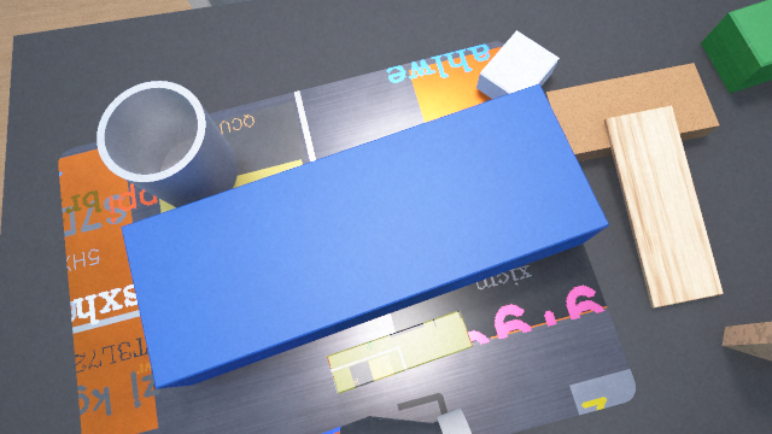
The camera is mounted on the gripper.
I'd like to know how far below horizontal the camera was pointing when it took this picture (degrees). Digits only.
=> 74
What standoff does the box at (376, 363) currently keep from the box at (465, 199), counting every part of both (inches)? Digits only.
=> 0.5
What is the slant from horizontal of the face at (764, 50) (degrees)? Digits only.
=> 1
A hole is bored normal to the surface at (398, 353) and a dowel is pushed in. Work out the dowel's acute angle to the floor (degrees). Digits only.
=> 90
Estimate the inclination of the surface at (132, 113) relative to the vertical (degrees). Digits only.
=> 2
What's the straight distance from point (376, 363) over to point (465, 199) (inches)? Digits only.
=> 3.9
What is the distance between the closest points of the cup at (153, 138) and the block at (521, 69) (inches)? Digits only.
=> 6.4
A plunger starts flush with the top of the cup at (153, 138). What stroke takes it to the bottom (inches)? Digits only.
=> 2.4
